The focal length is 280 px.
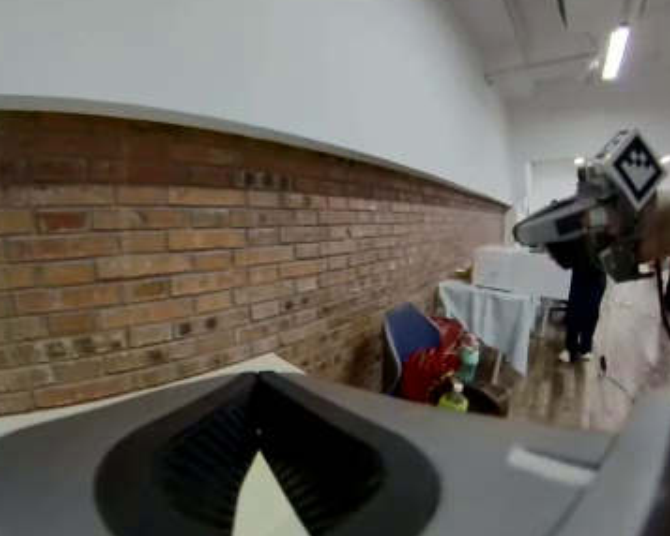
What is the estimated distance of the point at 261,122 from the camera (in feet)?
1.974

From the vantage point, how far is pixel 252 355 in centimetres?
85.6

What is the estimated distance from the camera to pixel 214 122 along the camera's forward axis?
1.769ft

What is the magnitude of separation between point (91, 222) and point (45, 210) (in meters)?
0.101

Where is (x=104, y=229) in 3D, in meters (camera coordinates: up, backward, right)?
(0.077, -0.476, -0.494)

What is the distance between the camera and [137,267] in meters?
0.549

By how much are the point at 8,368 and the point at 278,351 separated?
2.539ft

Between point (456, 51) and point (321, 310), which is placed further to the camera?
point (456, 51)

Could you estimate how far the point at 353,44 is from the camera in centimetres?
86.7

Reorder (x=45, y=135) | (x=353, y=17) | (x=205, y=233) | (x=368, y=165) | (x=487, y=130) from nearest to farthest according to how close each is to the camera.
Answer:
1. (x=45, y=135)
2. (x=205, y=233)
3. (x=353, y=17)
4. (x=368, y=165)
5. (x=487, y=130)

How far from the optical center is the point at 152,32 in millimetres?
361

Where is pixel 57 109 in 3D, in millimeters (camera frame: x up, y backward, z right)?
(294, -305, -492)

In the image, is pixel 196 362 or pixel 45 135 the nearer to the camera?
pixel 45 135

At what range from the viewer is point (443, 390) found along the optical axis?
1.070m

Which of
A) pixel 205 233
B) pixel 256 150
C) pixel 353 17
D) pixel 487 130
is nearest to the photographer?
pixel 205 233

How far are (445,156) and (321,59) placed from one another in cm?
111.1

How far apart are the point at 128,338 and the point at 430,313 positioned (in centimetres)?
187.2

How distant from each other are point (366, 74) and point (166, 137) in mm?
771

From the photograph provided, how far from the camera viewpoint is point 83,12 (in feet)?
0.811

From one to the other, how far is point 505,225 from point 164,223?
5.210 m

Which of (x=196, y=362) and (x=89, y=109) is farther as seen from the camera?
(x=196, y=362)

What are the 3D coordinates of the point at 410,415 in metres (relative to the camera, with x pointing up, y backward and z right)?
(-0.044, -0.084, 0.024)

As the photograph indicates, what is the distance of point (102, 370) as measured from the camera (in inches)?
19.77
